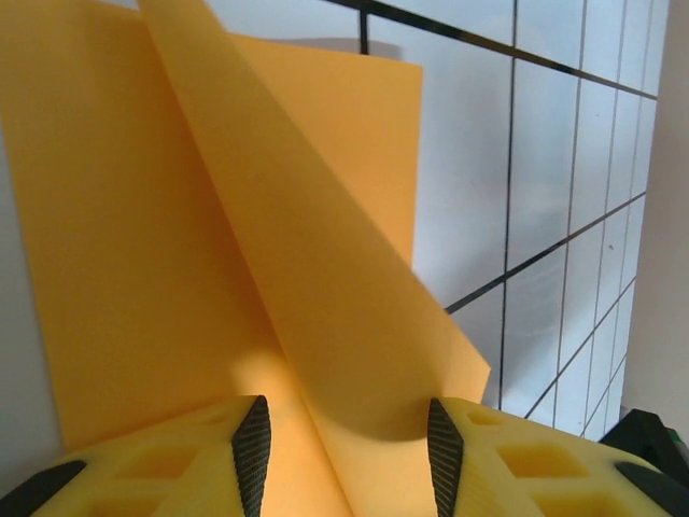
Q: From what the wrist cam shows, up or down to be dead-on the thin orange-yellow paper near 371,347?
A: up
